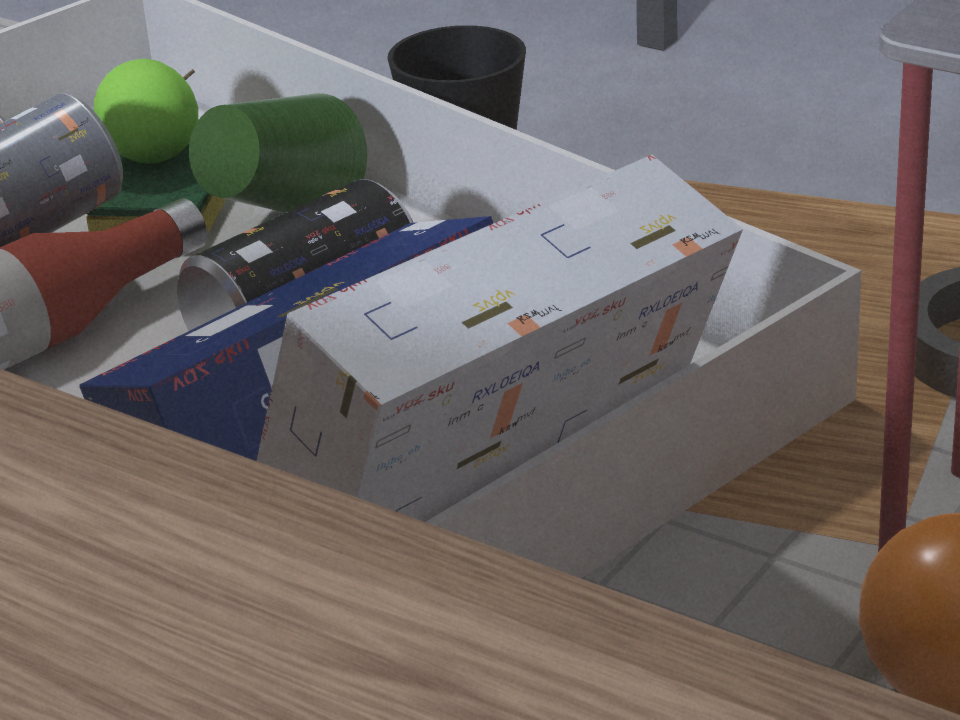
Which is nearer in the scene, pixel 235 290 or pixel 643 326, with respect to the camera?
pixel 643 326

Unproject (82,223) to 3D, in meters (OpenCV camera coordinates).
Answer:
(-0.239, -0.082, 1.290)

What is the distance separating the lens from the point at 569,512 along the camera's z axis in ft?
3.115

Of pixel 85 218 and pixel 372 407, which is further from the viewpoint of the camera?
pixel 85 218

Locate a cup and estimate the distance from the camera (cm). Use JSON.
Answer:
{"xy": [278, 150], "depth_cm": 120.0}

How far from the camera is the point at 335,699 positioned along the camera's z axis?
529 mm

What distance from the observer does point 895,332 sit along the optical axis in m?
0.904

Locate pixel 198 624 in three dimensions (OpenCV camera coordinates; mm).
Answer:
(-72, 67, 547)

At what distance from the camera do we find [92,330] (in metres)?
1.181

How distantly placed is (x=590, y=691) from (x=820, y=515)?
0.548 metres

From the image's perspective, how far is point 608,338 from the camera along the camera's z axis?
90.5cm

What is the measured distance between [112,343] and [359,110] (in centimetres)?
22.9

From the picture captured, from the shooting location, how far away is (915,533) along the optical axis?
869 mm

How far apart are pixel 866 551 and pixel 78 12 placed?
2.238ft

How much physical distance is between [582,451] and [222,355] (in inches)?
6.80

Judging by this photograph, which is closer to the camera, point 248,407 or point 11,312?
point 248,407

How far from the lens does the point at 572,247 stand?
89.5cm

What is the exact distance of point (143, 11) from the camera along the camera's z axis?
4.701 ft
